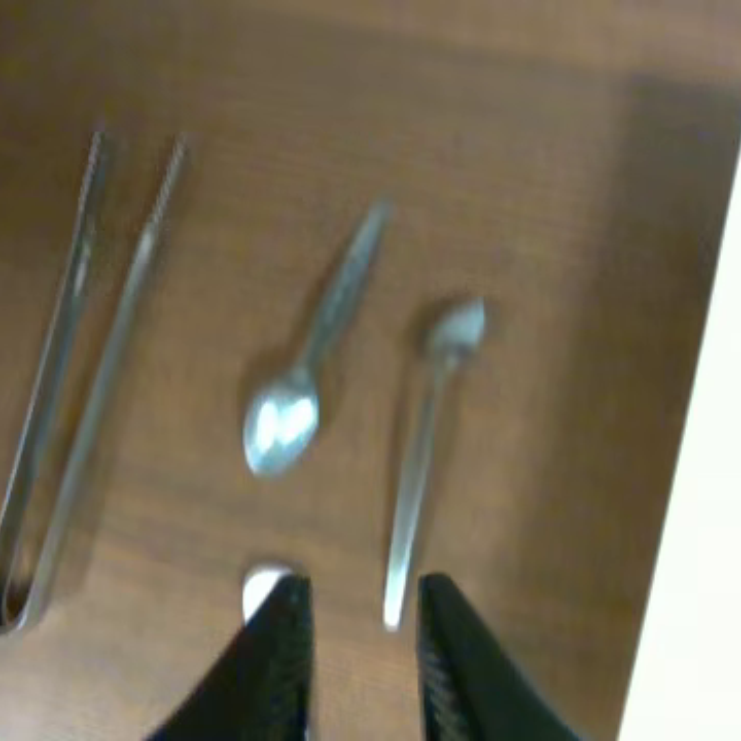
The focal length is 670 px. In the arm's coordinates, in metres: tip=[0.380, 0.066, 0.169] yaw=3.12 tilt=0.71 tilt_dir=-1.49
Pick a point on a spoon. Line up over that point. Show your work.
Spoon: at (283, 404)
Going straight down, the gripper lands at: (406, 566)
Offset right in the image: about -0.051 m
Offset up in the image: about 0.065 m
Image right, in the arm's axes = (cos(yaw), sin(yaw)) = (cos(3.12), sin(3.12)) = (-1.000, 0.022)
Image up, in the arm's axes = (-sin(yaw), cos(yaw)) = (-0.022, -1.000)
Move = offset right * image right + offset up * image up = -0.051 * (-1.000, 0.022) + 0.065 * (-0.022, -1.000) = (0.050, -0.066) m
Goal = tip + move = (0.380, 0.066) + (0.050, -0.066) = (0.430, 0.000) m
Length of the move = sqrt(0.050^2 + (-0.066)^2) = 0.083 m
Already lined up (within 0.02 m)? 0.083 >= 0.02, so no
